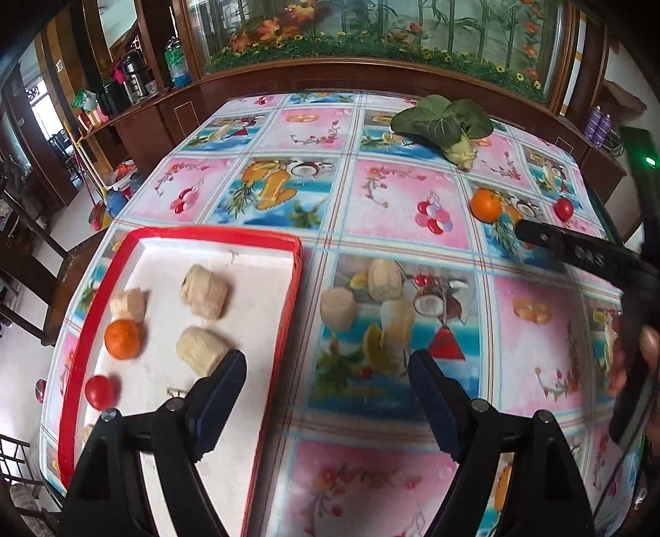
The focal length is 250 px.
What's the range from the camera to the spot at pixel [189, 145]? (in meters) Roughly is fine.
0.33 m
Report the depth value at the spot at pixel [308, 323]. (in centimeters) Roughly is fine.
18 cm
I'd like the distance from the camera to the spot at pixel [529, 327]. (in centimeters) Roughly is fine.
16 cm
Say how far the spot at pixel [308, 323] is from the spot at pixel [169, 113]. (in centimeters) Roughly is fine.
137 cm
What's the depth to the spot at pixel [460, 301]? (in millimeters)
181 mm
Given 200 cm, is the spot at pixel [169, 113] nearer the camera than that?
Yes
